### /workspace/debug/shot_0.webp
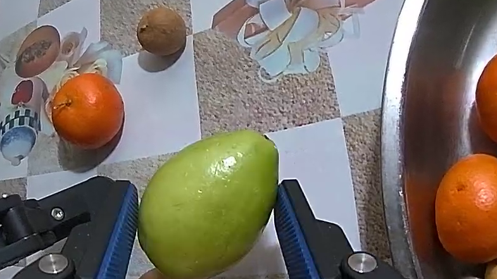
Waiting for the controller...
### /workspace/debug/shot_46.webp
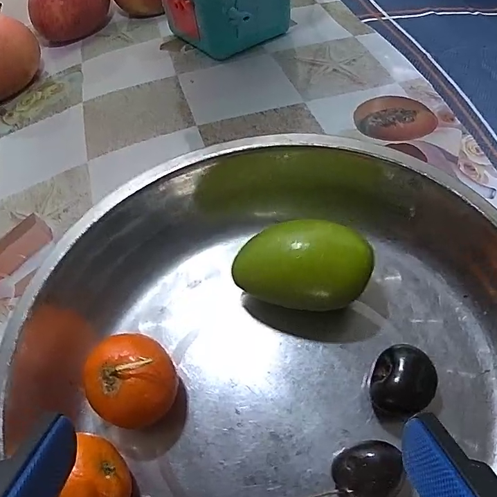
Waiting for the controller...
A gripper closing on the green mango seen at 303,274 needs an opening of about 35 mm.
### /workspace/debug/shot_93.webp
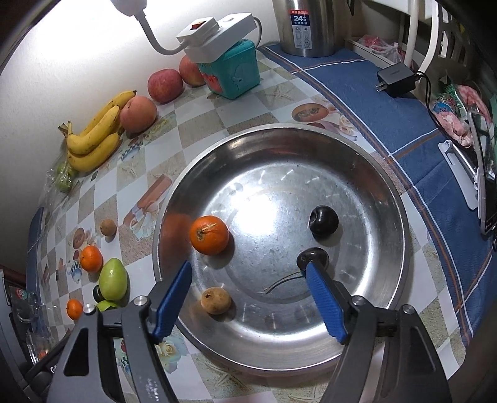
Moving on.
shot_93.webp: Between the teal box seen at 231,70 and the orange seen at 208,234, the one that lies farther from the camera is the teal box.
